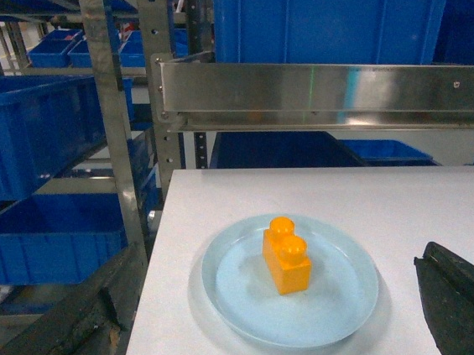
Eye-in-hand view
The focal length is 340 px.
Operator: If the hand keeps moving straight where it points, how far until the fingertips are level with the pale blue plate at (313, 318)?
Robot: 14 cm
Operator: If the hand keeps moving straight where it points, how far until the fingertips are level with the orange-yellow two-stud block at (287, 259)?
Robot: 17 cm
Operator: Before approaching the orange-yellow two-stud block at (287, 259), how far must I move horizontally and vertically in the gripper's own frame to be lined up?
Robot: 3 cm right, then 16 cm down
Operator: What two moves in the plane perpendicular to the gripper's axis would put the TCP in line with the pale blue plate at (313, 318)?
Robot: 5 cm right, then 20 cm down
